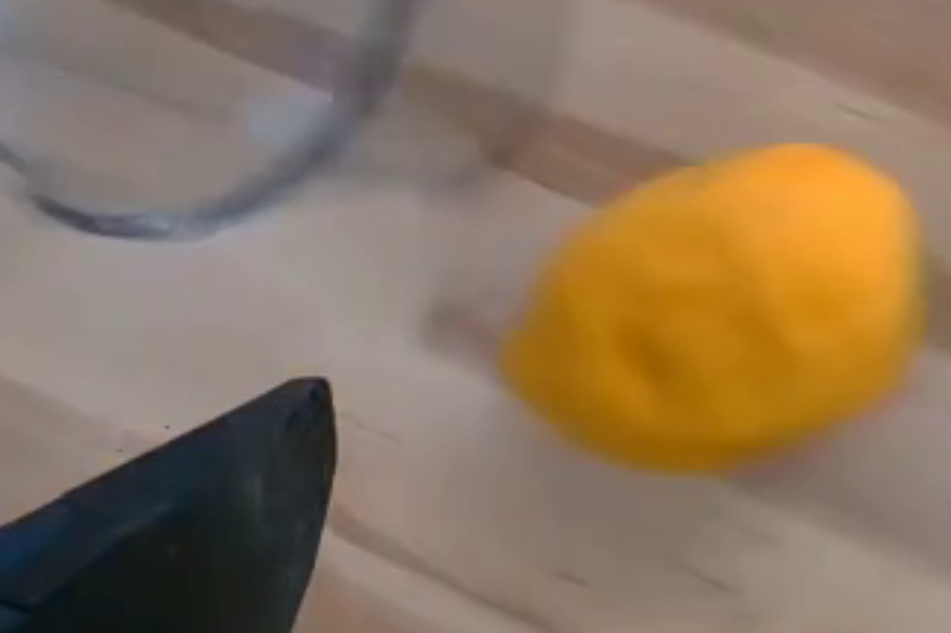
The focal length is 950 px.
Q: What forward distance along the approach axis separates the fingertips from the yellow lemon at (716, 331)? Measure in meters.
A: About 0.045 m.
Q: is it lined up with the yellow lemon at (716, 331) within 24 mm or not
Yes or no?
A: Yes.
